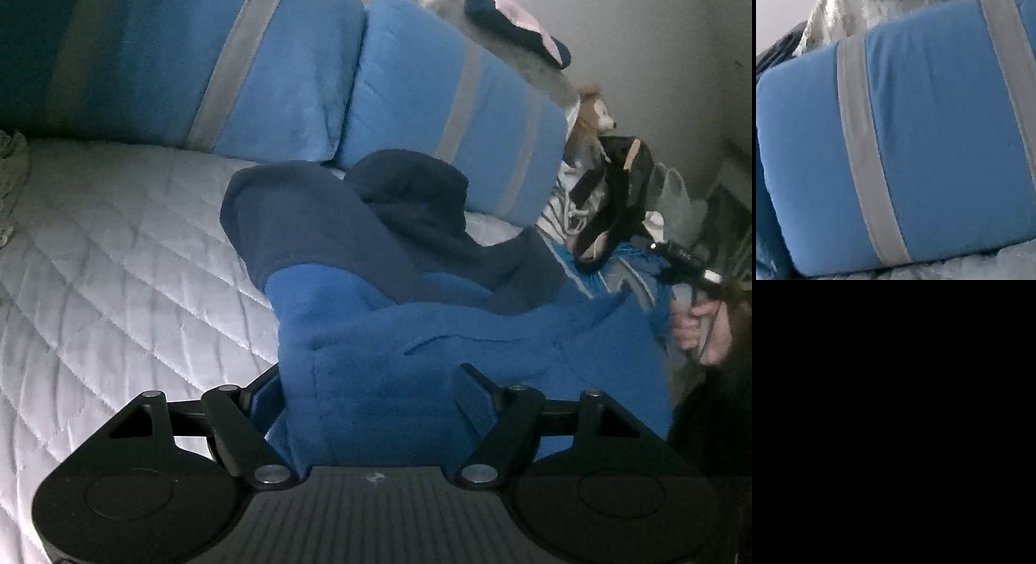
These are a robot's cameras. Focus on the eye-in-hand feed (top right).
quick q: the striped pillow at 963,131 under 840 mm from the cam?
Yes
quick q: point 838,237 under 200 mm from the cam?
No
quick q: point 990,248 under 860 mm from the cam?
Yes
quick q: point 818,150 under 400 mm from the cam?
No
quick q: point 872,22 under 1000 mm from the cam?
Yes
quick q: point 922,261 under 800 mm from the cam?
Yes
